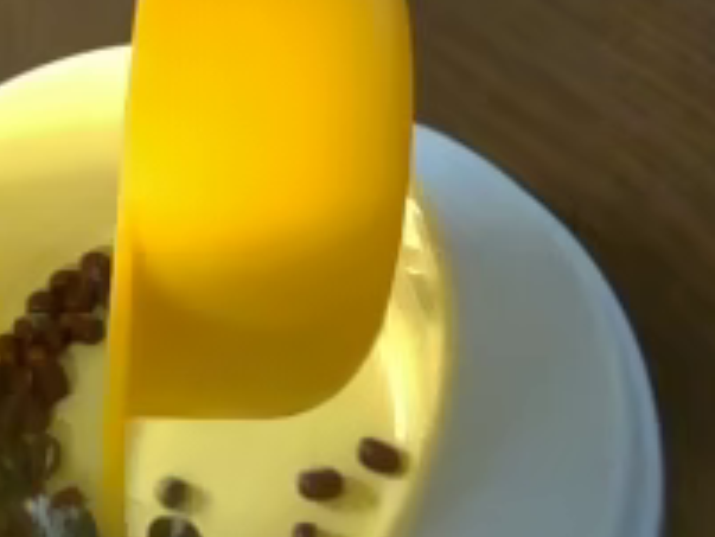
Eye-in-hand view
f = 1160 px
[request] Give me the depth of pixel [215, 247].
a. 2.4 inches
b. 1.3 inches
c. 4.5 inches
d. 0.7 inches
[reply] c
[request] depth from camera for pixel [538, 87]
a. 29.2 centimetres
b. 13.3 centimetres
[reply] a
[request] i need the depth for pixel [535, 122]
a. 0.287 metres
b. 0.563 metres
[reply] a
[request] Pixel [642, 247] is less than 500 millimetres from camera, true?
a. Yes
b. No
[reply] a
